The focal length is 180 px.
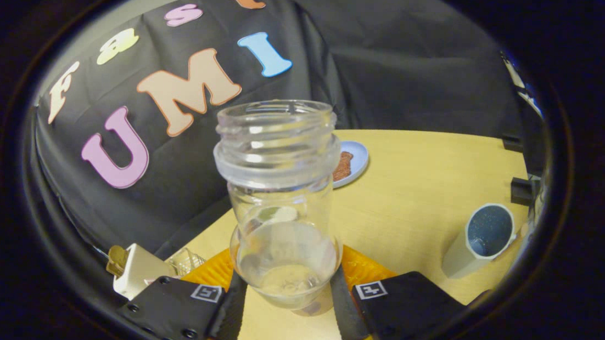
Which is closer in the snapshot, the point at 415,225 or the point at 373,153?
the point at 415,225

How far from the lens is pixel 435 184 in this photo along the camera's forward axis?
306mm

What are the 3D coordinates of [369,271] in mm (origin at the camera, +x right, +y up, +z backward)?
(44, -73, -91)

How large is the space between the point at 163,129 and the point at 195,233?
46.5cm

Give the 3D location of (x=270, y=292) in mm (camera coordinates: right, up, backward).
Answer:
(-18, -86, -84)

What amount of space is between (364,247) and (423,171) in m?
0.242

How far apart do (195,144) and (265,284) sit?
590mm

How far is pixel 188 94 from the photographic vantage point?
1.571 ft

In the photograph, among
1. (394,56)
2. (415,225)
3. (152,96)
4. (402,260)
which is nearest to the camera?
(402,260)

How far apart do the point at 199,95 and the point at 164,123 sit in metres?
0.163

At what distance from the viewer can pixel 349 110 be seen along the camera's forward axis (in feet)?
3.227

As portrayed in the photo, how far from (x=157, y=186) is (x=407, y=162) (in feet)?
2.519

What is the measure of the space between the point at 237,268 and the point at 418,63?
3.361 ft

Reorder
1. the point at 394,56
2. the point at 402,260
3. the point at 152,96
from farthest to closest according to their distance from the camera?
1. the point at 394,56
2. the point at 152,96
3. the point at 402,260

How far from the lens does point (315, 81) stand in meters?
0.806

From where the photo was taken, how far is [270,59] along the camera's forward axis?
632 mm

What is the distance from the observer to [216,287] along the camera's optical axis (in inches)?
2.61

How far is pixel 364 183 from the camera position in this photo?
1.289 ft

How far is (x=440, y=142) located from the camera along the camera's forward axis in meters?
0.406

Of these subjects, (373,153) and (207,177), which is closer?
(373,153)

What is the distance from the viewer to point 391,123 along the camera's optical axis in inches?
35.71

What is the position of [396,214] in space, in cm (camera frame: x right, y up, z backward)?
(17.5, -9.2, -29.1)

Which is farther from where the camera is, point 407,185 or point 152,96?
point 152,96
